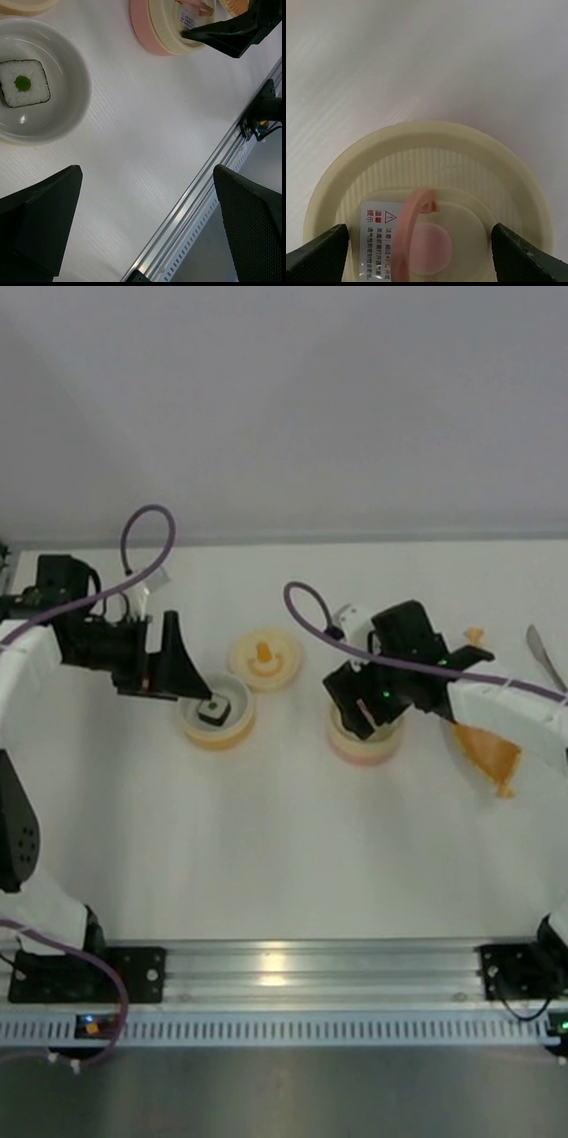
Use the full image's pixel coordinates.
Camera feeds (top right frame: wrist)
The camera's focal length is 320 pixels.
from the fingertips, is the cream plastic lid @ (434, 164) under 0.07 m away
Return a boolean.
true
